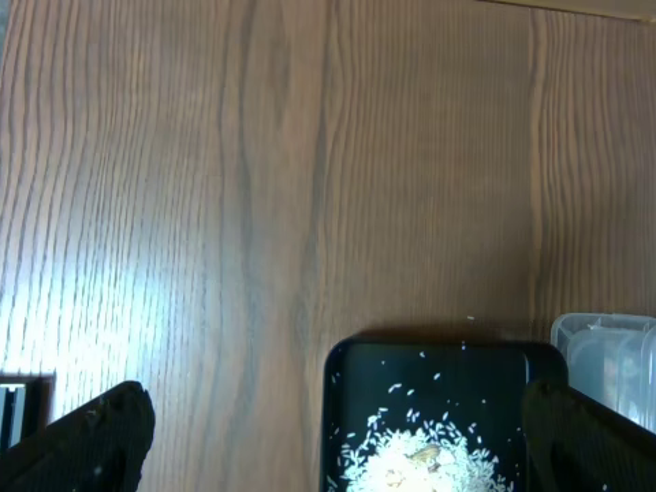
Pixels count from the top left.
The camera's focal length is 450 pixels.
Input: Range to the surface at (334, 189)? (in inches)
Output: 14.8 inches.
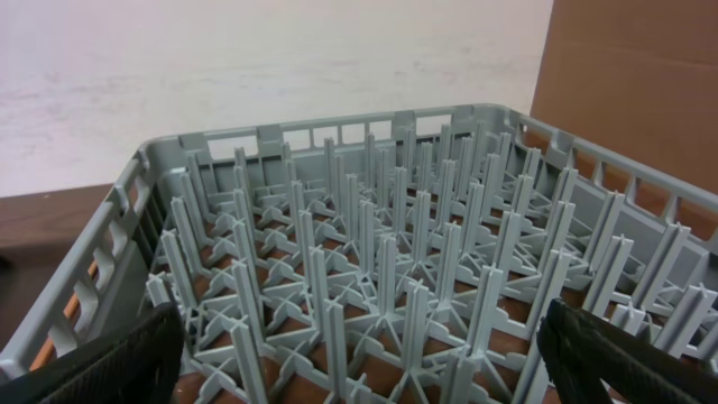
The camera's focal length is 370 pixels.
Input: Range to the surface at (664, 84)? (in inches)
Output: 18.7 inches.
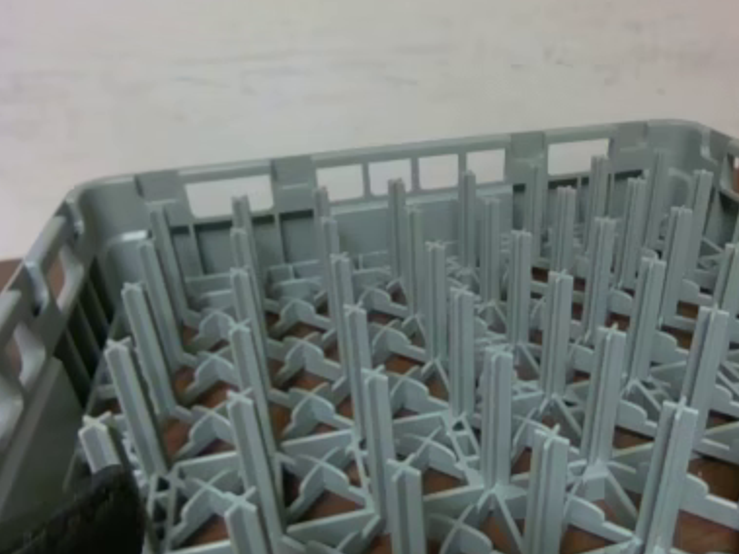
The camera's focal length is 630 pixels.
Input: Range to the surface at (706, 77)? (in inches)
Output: 25.0 inches.
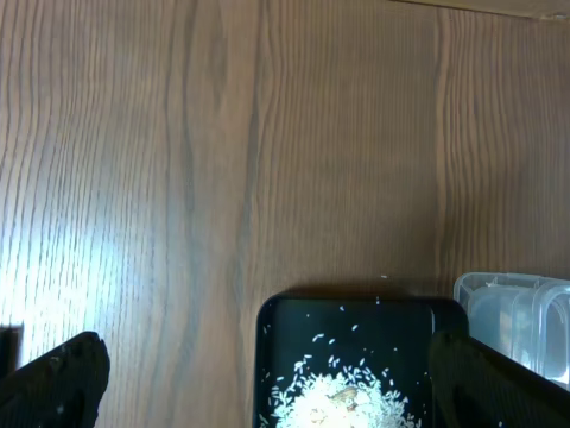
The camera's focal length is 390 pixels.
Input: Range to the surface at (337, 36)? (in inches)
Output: 15.8 inches.
